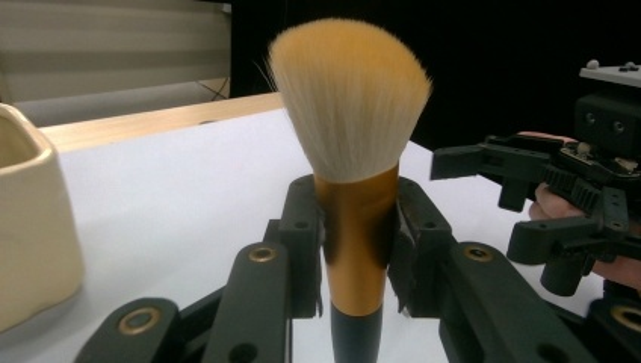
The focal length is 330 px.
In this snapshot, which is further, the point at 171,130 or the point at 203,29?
the point at 203,29

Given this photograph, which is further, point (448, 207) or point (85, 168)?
point (448, 207)

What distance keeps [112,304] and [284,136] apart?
0.31 metres

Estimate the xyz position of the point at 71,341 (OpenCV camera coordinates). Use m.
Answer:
(-0.152, 0.097, 0.198)

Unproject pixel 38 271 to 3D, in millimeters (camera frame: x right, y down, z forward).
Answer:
(-161, 51, 185)

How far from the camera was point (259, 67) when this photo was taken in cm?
141.9

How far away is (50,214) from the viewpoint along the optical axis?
0.18 m

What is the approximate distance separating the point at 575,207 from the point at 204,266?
26.6 centimetres

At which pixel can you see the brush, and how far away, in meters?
(351, 114), 0.073 meters

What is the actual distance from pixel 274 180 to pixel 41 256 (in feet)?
0.76

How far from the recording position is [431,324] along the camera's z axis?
268mm

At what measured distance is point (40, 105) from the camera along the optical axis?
130.3 centimetres

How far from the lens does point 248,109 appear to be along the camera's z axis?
0.58 meters

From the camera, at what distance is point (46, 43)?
1.16 meters

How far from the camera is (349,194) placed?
77 mm

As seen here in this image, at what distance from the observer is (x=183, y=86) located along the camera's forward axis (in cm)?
183.6

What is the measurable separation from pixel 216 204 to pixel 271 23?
121.5cm

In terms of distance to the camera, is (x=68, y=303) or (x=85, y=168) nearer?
(x=68, y=303)
